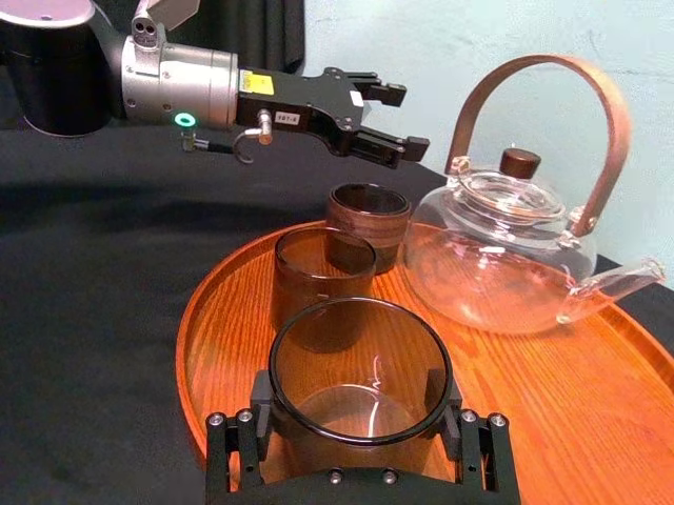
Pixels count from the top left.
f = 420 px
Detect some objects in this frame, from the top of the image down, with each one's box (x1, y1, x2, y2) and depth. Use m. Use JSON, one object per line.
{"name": "glass teapot", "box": [401, 55, 665, 334], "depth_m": 0.286}
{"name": "round wooden tray", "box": [176, 228, 674, 504], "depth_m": 0.258}

